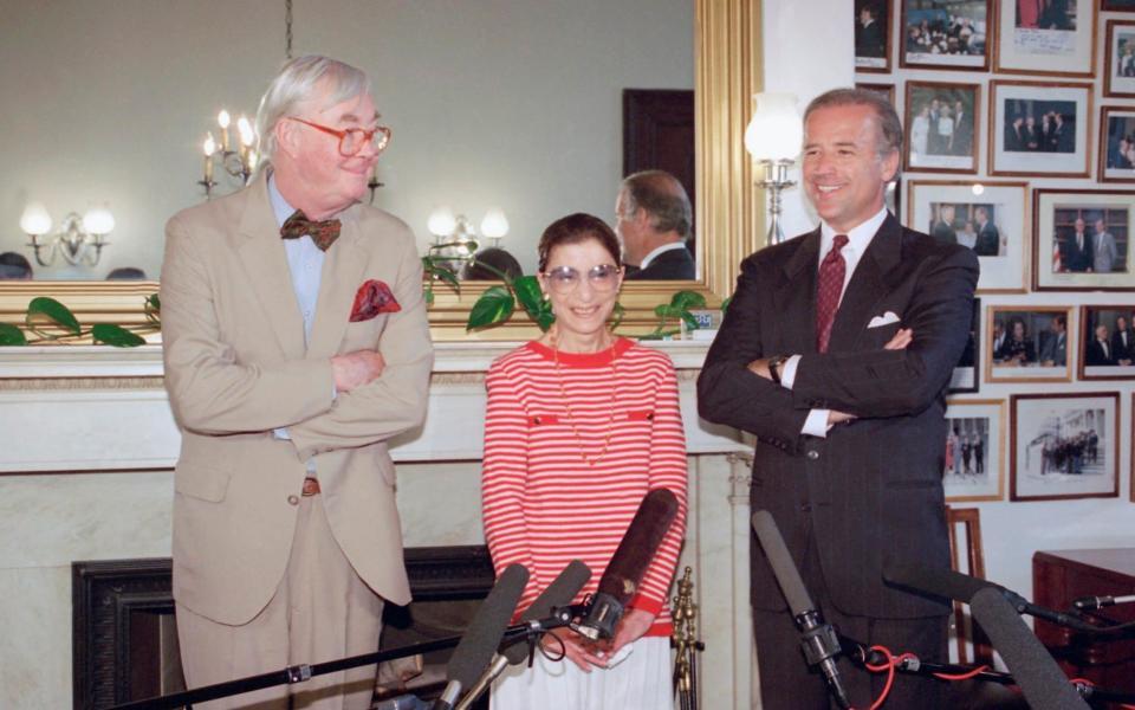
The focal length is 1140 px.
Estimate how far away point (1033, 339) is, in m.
4.086
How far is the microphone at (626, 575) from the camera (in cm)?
121.3
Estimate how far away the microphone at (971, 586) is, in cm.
124.7
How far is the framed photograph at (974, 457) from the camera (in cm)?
405.9
